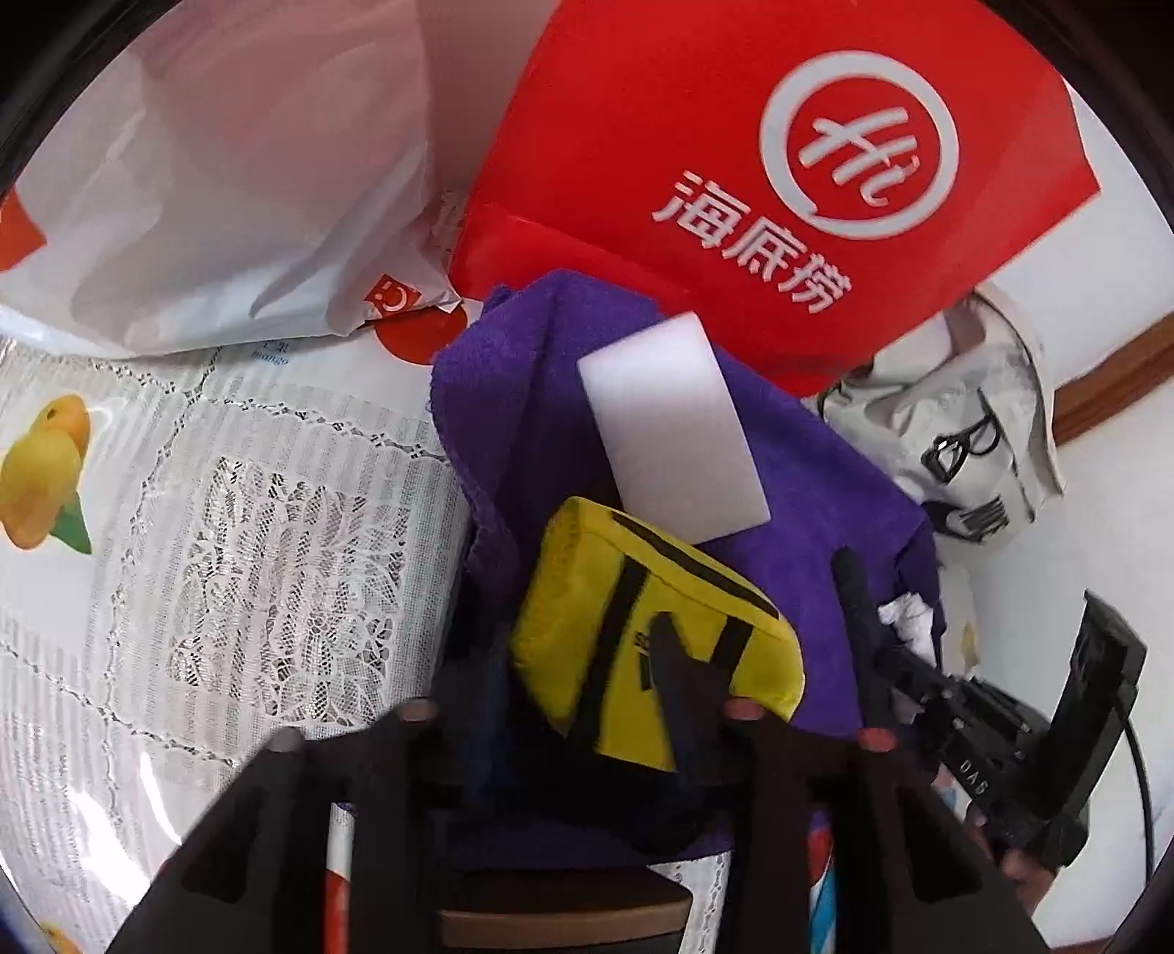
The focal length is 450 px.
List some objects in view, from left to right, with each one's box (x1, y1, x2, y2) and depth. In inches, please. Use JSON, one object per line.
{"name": "purple towel", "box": [431, 272, 941, 735], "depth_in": 5.4}
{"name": "yellow black pouch", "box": [511, 498, 804, 771], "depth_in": 5.0}
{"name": "white sponge", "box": [578, 313, 770, 544], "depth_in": 6.2}

